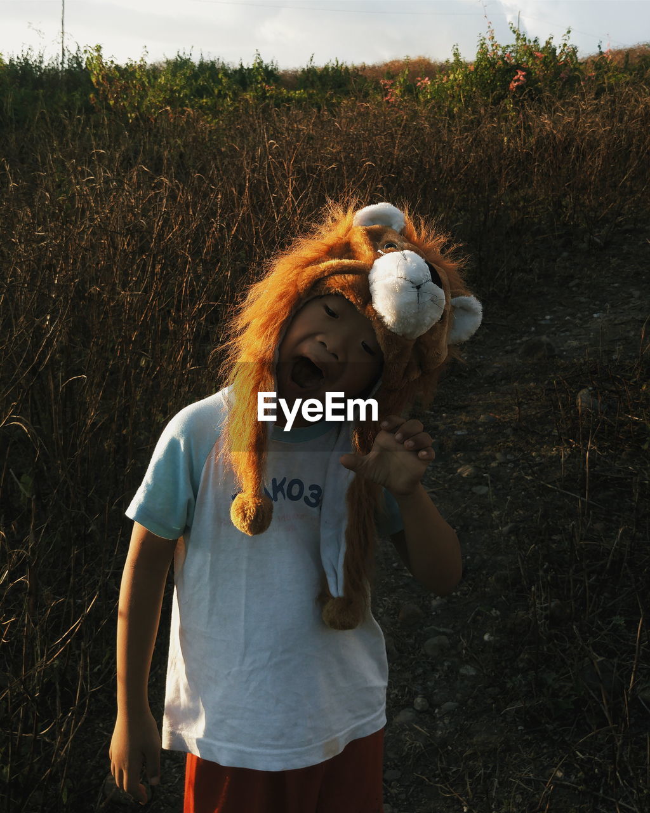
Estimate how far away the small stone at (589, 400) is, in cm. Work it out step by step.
Endpoints: (576, 405), (604, 405)
Real size: about 12.3 cm
Apparent size = 604 - 576 = 28 px
Focal length: about 730 px
Depth = focal length * real size / apparent size = 730 * 12.3 / 28 = 320.7 cm
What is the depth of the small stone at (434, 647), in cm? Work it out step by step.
Endpoints: (423, 646), (449, 646)
Real size: about 8.5 cm
Apparent size = 449 - 423 = 26 px
Depth = focal length * real size / apparent size = 730 * 8.5 / 26 = 238.7 cm
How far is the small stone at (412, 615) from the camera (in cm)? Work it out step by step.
Endpoints: (398, 614), (423, 614)
Real size: about 8.5 cm
Apparent size = 423 - 398 = 25 px
Depth = focal length * real size / apparent size = 730 * 8.5 / 25 = 248.2 cm
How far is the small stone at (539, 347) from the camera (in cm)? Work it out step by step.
Endpoints: (519, 353), (555, 349)
Real size: about 19.7 cm
Apparent size = sqrt((555 - 519)^2 + (353 - 349)^2) = 36 px
Depth = focal length * real size / apparent size = 730 * 19.7 / 36 = 399.5 cm
